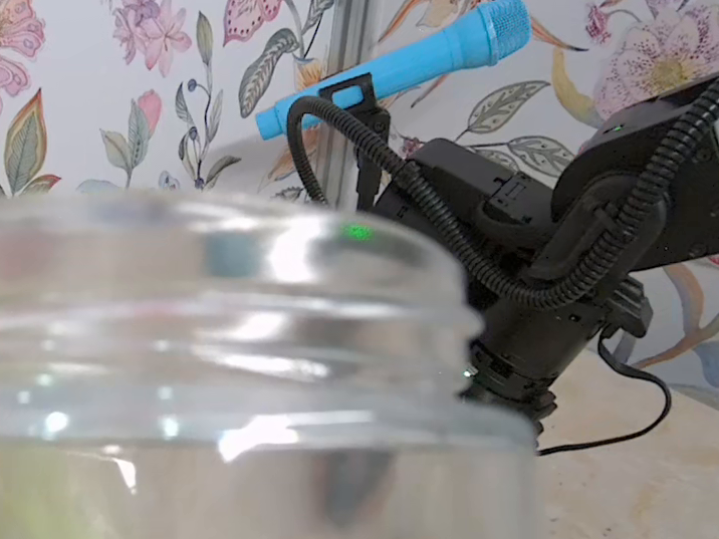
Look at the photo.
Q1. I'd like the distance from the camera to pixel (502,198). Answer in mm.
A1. I'd say 364 millimetres.

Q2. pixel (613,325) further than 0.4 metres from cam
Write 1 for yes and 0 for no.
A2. 0

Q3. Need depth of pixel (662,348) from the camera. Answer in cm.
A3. It's about 79.7 centimetres away.

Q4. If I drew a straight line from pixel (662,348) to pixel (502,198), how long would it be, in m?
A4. 0.499 metres or so.

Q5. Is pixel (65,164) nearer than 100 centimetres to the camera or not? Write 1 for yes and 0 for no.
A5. 1

